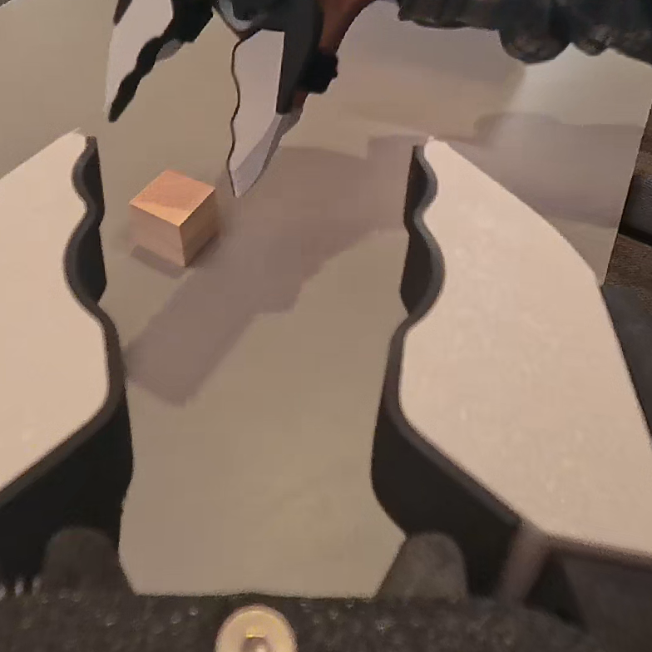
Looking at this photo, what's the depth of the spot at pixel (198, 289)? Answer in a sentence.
The spot at pixel (198, 289) appears at a camera distance of 40.6 cm.
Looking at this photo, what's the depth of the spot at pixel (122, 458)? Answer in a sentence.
The spot at pixel (122, 458) appears at a camera distance of 7.9 cm.
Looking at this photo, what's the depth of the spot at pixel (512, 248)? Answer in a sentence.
The spot at pixel (512, 248) appears at a camera distance of 9.9 cm.
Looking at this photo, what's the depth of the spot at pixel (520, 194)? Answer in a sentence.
The spot at pixel (520, 194) appears at a camera distance of 47.2 cm.
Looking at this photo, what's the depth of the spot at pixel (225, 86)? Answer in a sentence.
The spot at pixel (225, 86) appears at a camera distance of 52.4 cm.
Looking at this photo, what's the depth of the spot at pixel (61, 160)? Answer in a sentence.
The spot at pixel (61, 160) appears at a camera distance of 10.7 cm.
